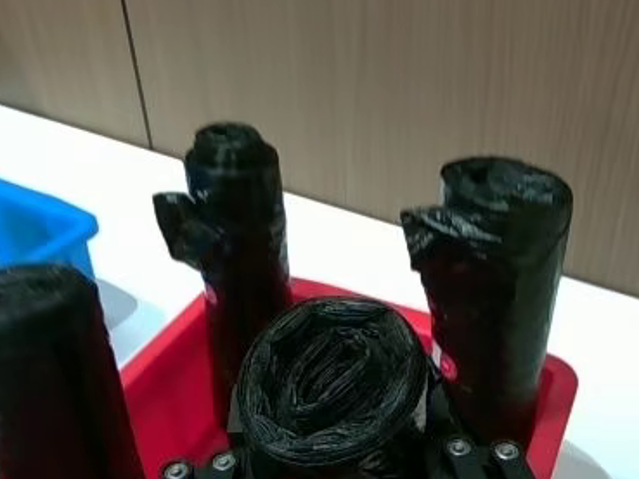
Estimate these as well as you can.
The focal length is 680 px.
How far does point (51, 476) lie from the point of view of this shot in metres? 0.209 m
Under 0.09 m from the camera, point (92, 405)? (Y/N) N
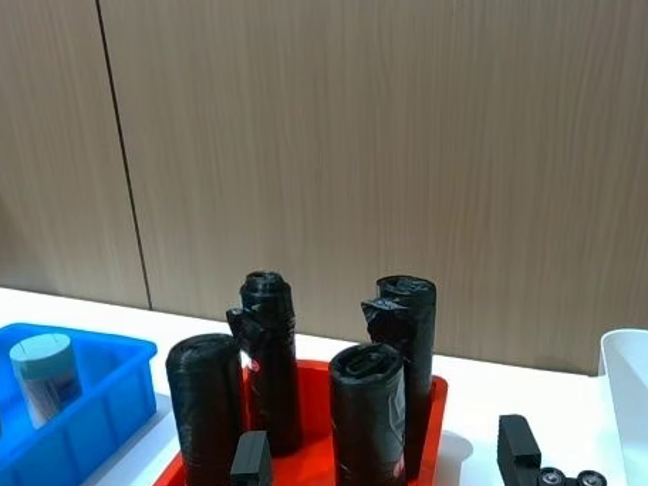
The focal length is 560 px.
How far does point (81, 130) lie from the point of view of this shot in metres? 0.726 m
Under 0.86 m from the camera, point (513, 138)? (Y/N) Y
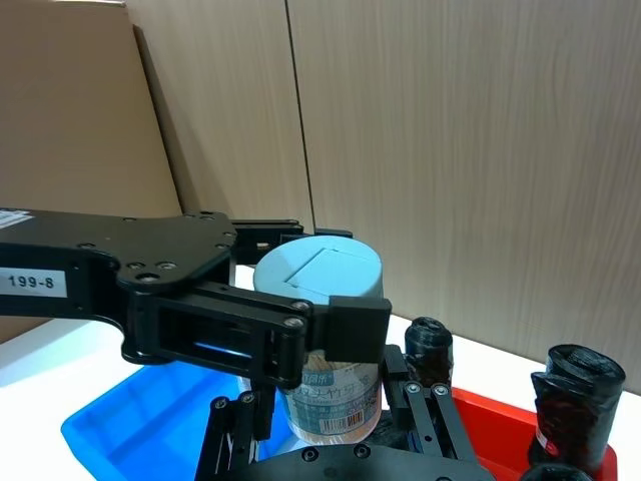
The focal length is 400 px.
How far does point (436, 380) lie from the point of view of this shot in metres? 0.333 m
Under 0.3 m from the camera, point (222, 69)? (Y/N) N
